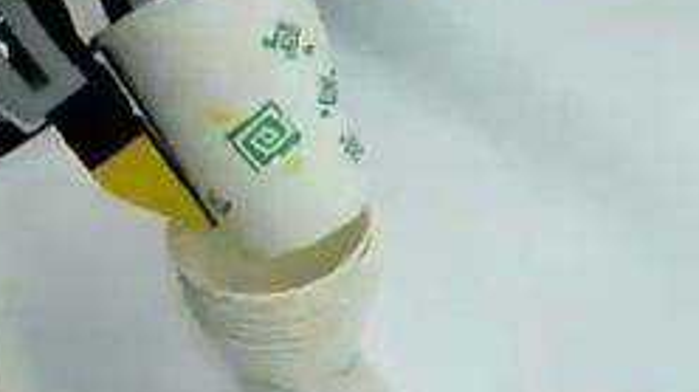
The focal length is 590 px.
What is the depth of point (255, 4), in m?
0.16
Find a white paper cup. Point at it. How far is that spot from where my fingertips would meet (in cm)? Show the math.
Where the fingertips would meet: pixel (322, 383), depth ≈ 12.8 cm
White paper cup: pixel (286, 314), depth ≈ 18.9 cm
Forward = object depth − fingertip depth = 18.9 − 12.8 = 6.1 cm
Right of the fingertips ≈ -0.7 cm
Down from the fingertips ≈ 0.1 cm
Total distance = √(forward² + right² + down²) = √(6.1² + (-0.7)² + 0.1²) = 6.1 cm
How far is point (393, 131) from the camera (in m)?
0.43
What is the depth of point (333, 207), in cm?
17.6
